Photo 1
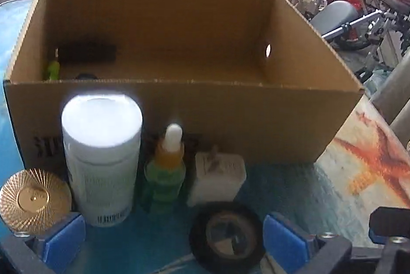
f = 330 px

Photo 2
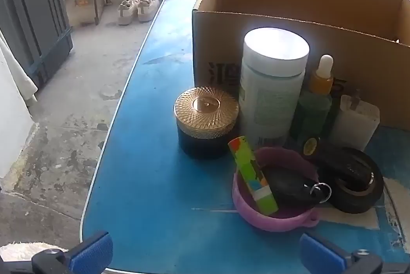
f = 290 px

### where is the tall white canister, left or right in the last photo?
right

